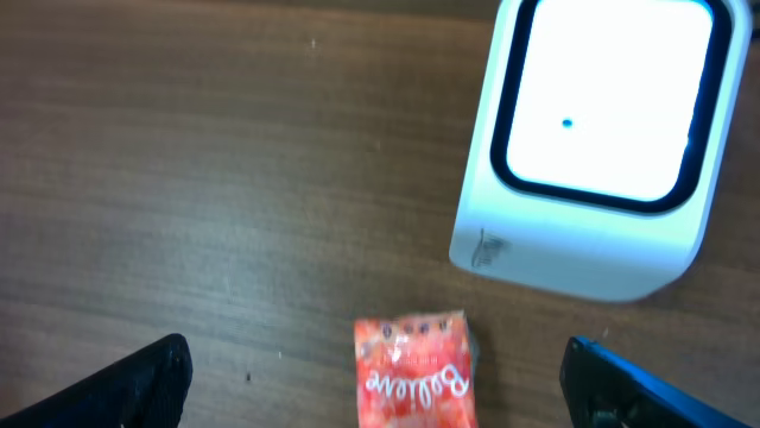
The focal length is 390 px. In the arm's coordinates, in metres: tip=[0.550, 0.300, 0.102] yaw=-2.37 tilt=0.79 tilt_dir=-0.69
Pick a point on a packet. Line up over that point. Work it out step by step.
Packet: at (416, 350)
Where the gripper would land: (394, 354)
Error right in the image ≈ 0.009 m
Error up in the image ≈ 0.002 m
Image right, in the arm's axes = (cos(yaw), sin(yaw)) = (cos(-2.37), sin(-2.37)) = (-0.717, -0.697)
Image up, in the arm's axes = (-sin(yaw), cos(yaw)) = (0.697, -0.717)
Move = error right × image right + error up × image up = 0.009 × (-0.717, -0.697) + 0.002 × (0.697, -0.717) = (-0.005, -0.008) m
New position = tip + move = (0.550, 0.300) + (-0.005, -0.008) = (0.545, 0.292) m
Distance to move = √((-0.005)² + (-0.008)²) = 0.009 m
Lined up already (within 0.02 m)? 0.009 < 0.02, so yes
